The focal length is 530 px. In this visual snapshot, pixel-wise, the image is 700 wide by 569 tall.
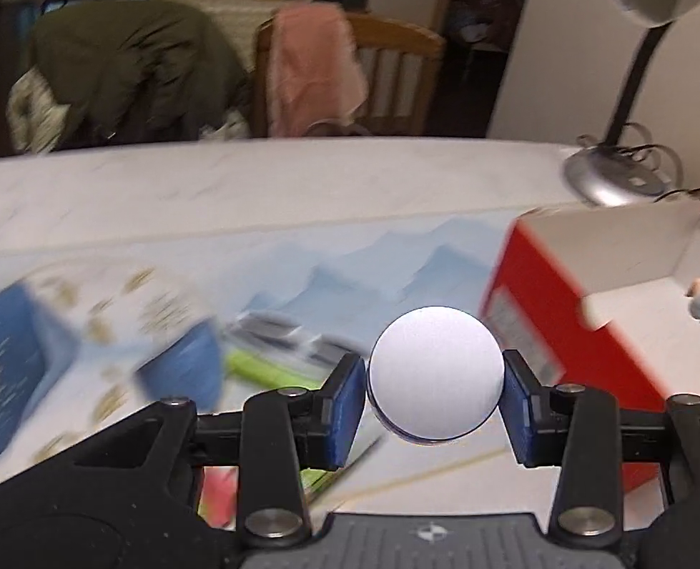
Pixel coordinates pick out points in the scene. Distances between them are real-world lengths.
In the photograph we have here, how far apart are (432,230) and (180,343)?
29.4cm

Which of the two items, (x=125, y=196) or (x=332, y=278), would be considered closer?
(x=332, y=278)

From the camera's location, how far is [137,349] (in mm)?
403

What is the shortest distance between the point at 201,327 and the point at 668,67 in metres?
0.88

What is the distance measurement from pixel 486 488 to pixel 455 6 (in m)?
3.61

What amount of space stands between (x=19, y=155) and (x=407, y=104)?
99.8 centimetres

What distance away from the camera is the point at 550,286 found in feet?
1.23

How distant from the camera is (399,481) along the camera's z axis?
34.7cm

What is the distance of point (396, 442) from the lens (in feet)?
1.22

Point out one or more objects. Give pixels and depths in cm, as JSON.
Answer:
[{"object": "box", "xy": [551, 312], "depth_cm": 37.6}, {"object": "blue-patterned table mat", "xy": [8, 347], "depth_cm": 37.6}, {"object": "silver lid", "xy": [437, 374], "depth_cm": 13.7}]

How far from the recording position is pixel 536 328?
0.40 m

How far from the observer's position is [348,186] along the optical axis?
616 millimetres

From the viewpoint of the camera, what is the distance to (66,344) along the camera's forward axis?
392 millimetres

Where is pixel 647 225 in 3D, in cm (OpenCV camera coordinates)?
(29.7, -5.6, 47.7)

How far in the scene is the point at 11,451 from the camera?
12.31 inches

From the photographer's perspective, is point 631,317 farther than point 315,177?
No

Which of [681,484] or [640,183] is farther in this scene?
[640,183]

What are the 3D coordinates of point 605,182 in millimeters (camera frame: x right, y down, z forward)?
(344, -135, 658)
